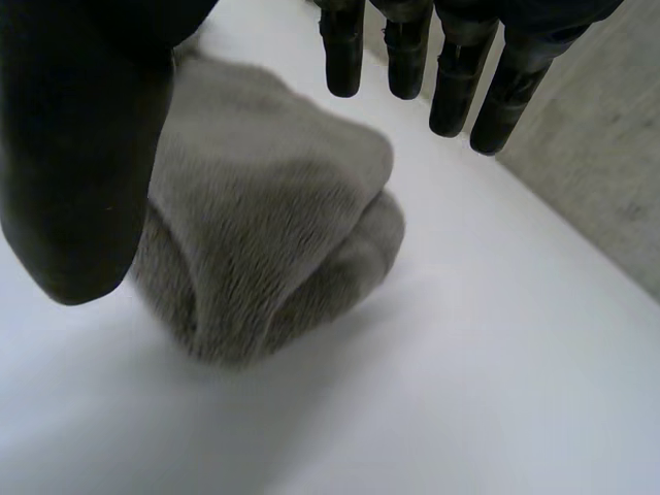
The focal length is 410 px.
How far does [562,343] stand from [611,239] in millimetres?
316

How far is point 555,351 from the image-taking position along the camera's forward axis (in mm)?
372

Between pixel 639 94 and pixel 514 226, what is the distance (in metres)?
0.27

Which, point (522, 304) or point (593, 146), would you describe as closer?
point (522, 304)

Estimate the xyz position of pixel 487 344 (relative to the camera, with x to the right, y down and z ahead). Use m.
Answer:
(0.137, 0.086, 0.345)

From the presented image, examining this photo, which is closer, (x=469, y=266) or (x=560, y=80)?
(x=469, y=266)

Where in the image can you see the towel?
(268, 226)

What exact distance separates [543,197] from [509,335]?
15.13 inches

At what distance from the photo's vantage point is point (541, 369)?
347 mm

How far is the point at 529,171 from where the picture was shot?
66.8 centimetres

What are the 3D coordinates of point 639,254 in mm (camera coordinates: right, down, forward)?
(455, 15, 584)

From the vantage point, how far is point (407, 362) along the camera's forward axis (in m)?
0.30

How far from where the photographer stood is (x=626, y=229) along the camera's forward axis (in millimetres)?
590

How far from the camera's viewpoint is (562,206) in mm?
643

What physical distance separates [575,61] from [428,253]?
0.44m

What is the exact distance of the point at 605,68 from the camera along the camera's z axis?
0.58 metres

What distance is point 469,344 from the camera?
0.34 metres

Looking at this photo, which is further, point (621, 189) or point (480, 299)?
point (621, 189)
